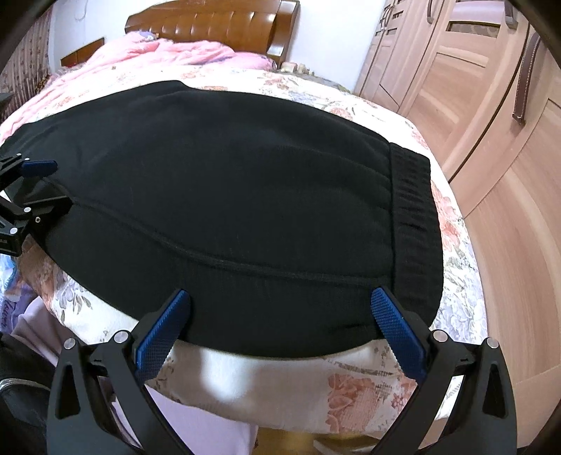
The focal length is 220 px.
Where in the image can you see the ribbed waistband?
(413, 224)

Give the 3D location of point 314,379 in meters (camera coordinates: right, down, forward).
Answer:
(0.018, 0.081, 0.098)

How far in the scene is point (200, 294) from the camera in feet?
0.353

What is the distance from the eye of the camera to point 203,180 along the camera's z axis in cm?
13.9

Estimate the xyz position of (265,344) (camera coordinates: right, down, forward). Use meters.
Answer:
(-0.008, 0.058, 0.101)

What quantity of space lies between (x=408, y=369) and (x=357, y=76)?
6.028 feet

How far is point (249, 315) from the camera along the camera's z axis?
105 mm

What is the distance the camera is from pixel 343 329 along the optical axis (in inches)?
4.21

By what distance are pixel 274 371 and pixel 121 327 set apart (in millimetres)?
96

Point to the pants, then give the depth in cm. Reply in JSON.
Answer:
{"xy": [228, 196], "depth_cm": 13.2}

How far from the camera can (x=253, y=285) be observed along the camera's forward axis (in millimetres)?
111

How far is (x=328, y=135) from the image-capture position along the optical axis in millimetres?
165

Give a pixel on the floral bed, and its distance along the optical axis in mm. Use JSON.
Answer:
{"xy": [455, 245], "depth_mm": 189}

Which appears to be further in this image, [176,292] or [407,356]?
[176,292]

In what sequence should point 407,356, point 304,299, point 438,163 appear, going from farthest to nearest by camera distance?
point 438,163
point 304,299
point 407,356

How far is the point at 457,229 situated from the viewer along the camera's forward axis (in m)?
0.207

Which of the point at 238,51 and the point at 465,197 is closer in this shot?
the point at 465,197

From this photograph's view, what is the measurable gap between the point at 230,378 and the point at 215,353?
0.016 m

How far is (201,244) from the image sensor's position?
0.119 m

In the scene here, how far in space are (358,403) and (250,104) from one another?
26.2 cm
